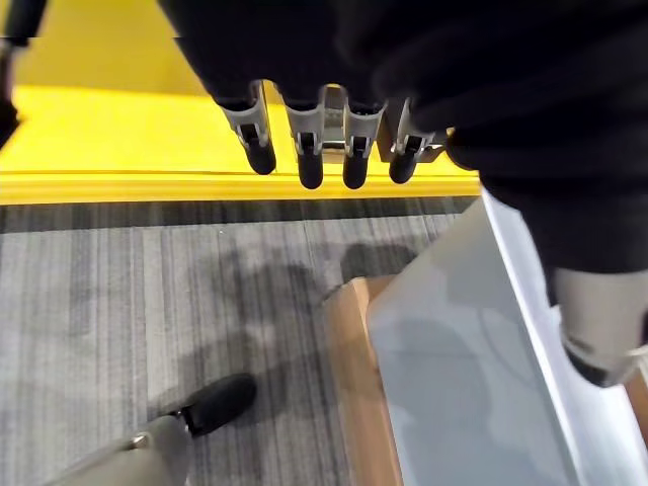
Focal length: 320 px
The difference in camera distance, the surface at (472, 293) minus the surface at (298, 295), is -37.1cm.
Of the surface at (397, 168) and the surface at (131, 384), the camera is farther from the surface at (131, 384).
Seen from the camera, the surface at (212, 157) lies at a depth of 41.7cm.
